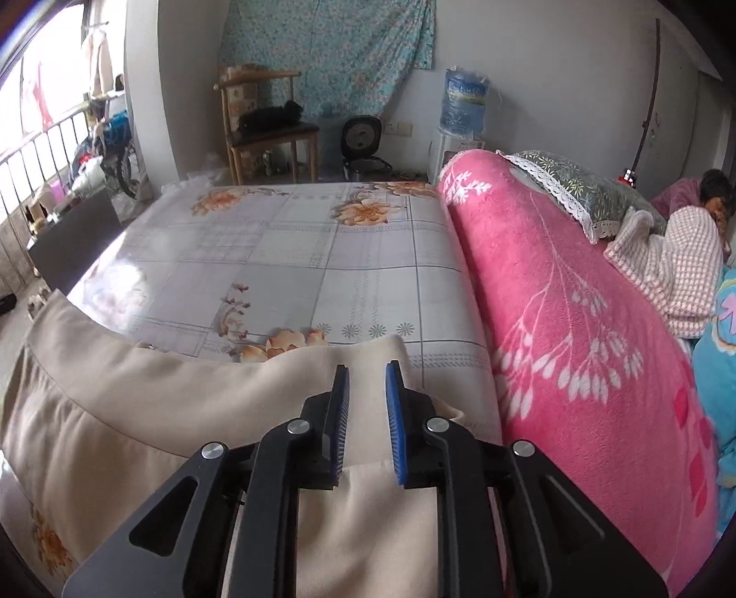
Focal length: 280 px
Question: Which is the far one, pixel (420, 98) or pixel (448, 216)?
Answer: pixel (420, 98)

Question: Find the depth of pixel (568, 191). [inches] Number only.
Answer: 14.0

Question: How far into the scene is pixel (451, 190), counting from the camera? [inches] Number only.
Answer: 19.2

